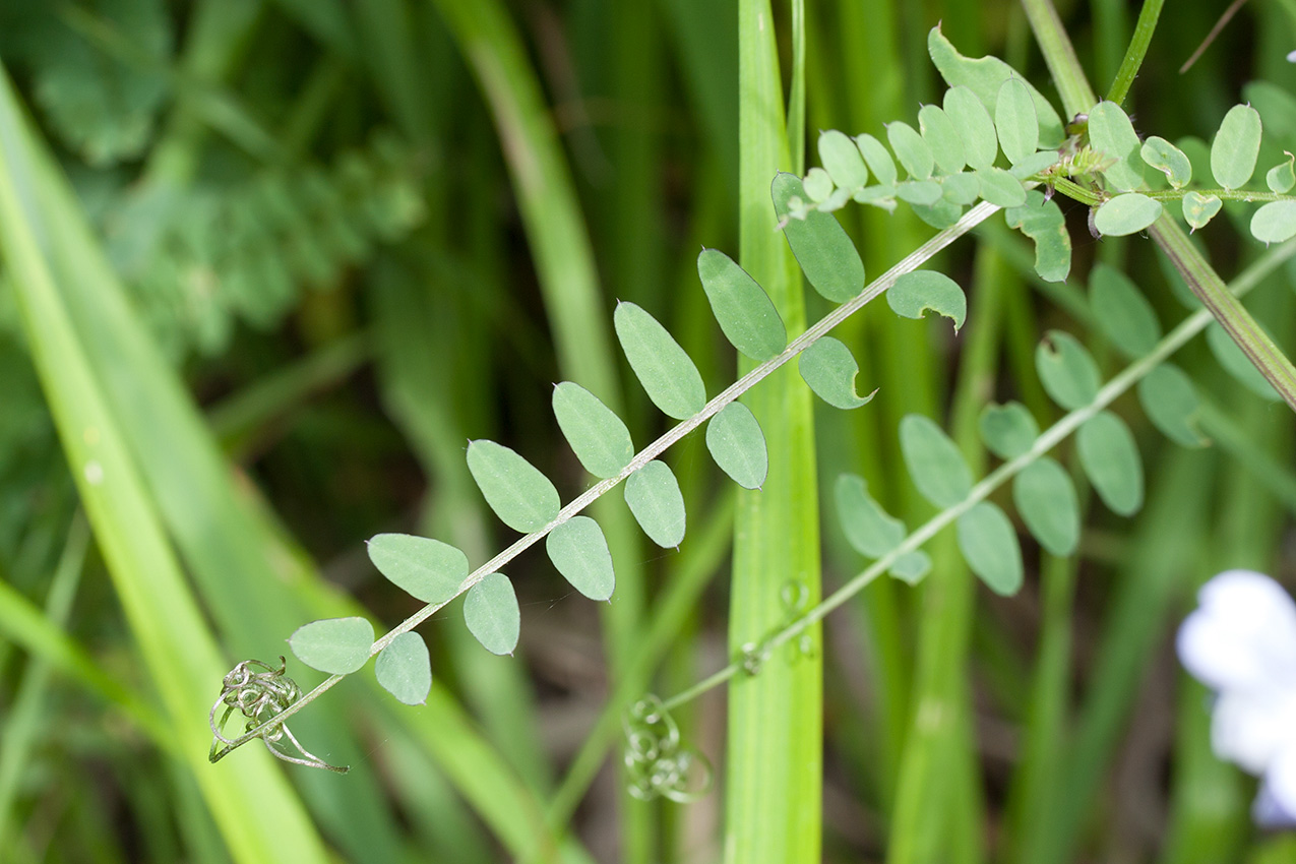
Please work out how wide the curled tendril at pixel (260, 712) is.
1.5 centimetres.

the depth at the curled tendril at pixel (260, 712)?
15.9 centimetres.

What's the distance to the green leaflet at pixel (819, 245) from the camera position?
15.9 centimetres.

